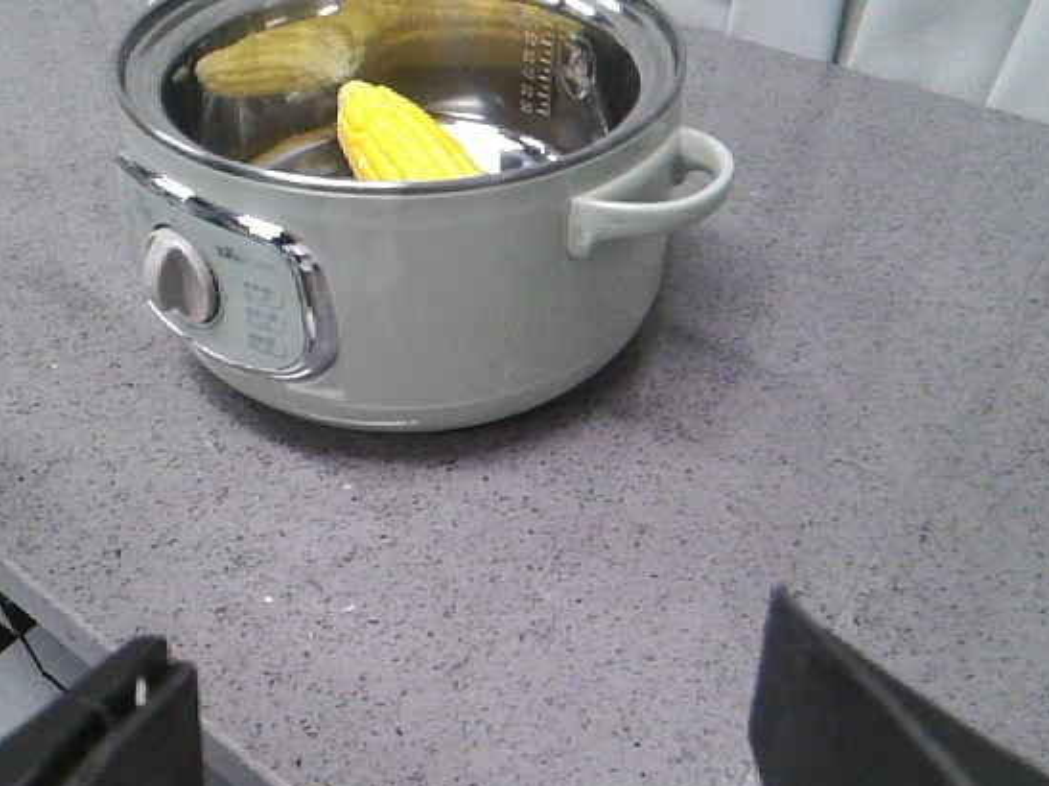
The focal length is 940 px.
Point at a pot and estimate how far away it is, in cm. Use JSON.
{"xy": [357, 305], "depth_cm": 34.9}
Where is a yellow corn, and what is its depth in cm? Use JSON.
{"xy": [392, 142], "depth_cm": 42.7}
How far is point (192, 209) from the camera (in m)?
0.35
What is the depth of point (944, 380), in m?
0.45
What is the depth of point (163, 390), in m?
0.45
